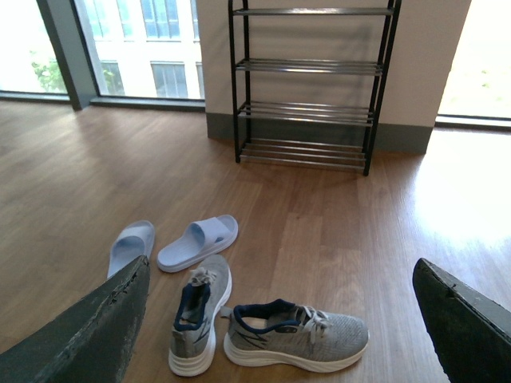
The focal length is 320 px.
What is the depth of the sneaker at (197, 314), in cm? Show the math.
True size ≈ 7.0 cm
Edges: (178, 309), (214, 319)
Apparent size = √((214 − 178)² + (319 − 309)²) = 37 px
Distance = focal length × true size ÷ apparent size = 320 × 7.0 ÷ 37 = 60.5 cm
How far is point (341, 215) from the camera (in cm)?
94.5
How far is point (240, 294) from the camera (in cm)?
71.0
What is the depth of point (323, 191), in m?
1.064
